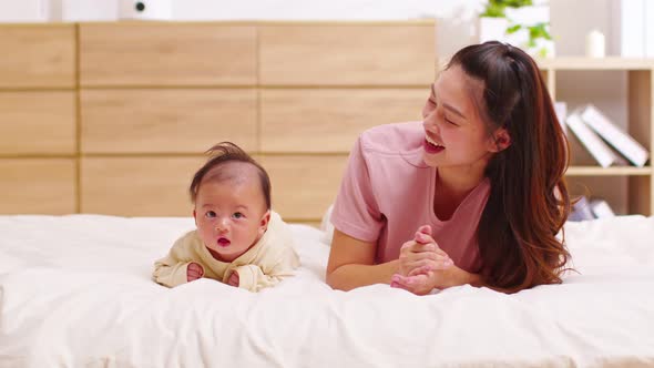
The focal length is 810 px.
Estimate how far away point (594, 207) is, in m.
4.016
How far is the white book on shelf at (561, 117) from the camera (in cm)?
398.6
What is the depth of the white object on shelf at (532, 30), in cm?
395.3
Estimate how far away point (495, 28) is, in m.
3.957
